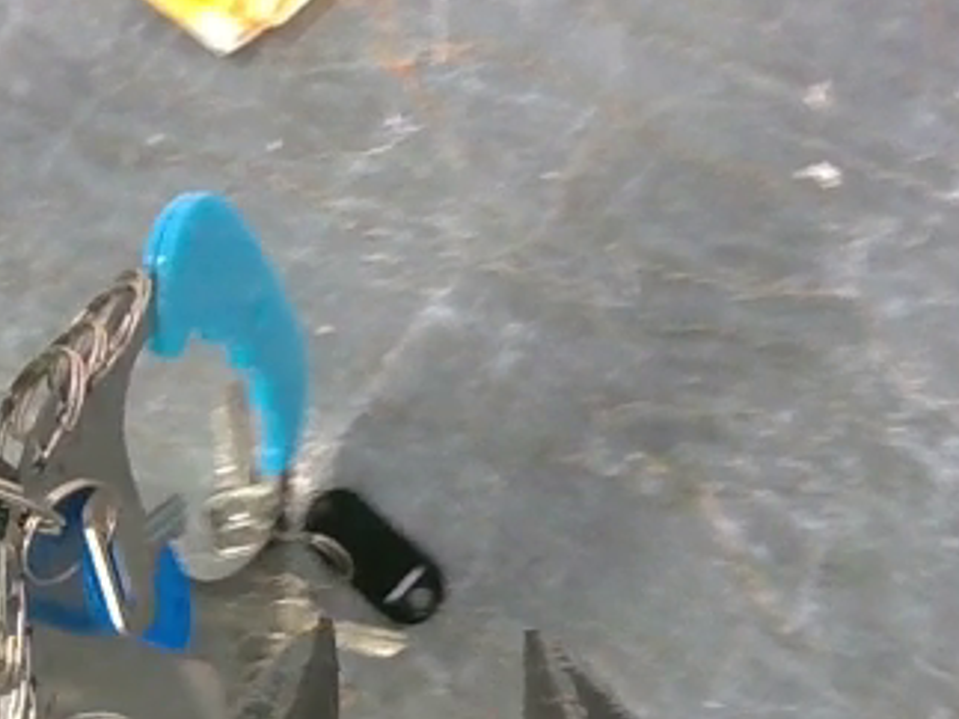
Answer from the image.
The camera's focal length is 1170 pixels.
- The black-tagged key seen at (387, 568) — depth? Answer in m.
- 0.332 m
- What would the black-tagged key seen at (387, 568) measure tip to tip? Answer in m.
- 0.047 m
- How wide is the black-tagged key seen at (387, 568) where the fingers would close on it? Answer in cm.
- 2.0 cm
